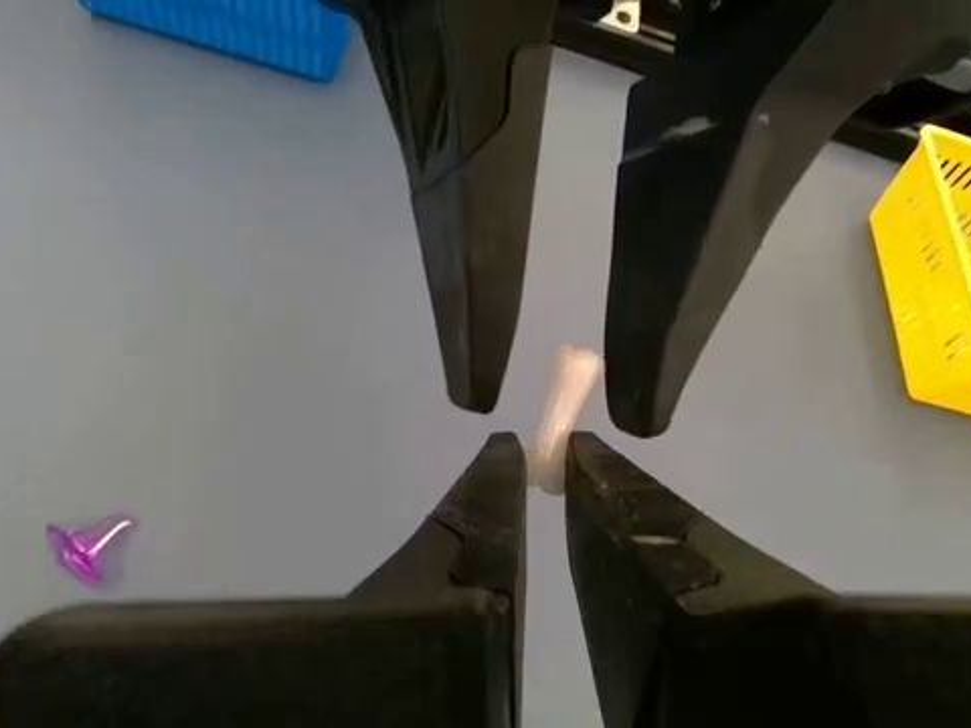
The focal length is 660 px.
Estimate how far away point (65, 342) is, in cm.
24.4
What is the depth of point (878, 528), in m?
0.288
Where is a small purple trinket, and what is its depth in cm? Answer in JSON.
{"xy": [81, 544], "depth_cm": 21.2}
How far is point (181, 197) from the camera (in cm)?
28.7
